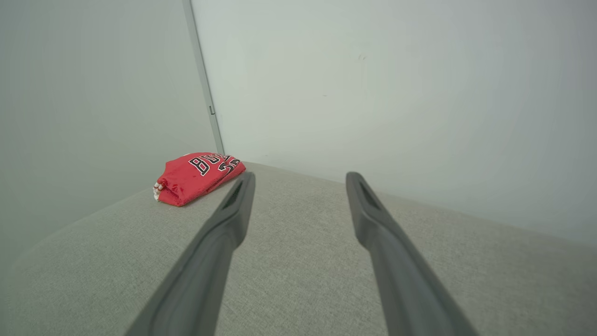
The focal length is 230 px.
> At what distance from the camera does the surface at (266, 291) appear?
247 mm
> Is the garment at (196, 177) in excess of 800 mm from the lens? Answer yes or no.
no
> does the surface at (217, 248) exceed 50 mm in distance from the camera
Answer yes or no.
yes
